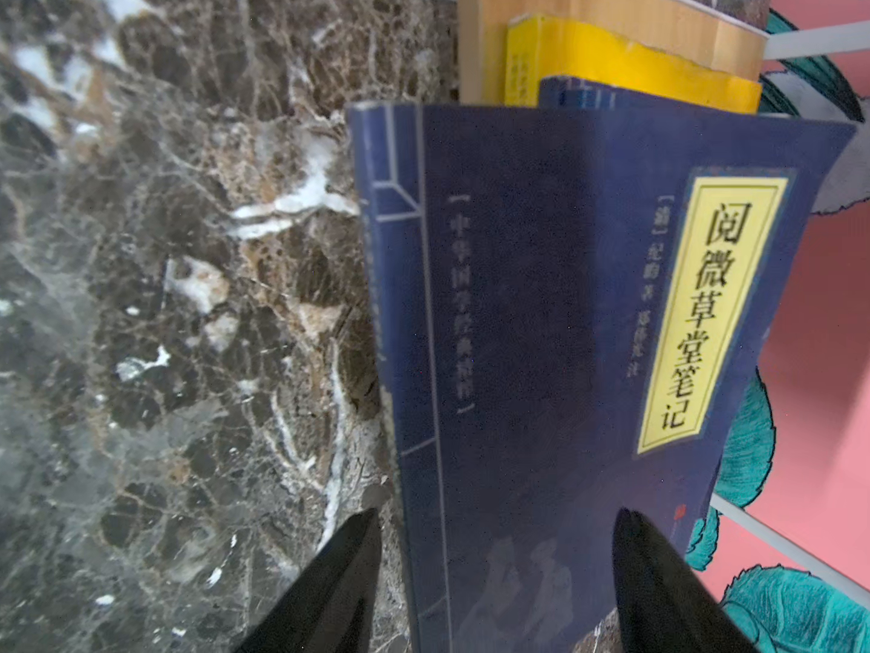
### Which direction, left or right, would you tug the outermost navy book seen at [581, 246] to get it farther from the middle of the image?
Right.

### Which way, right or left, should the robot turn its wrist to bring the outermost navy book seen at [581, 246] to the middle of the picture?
Right.

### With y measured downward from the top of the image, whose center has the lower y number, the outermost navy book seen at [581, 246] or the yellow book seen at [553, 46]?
The yellow book.

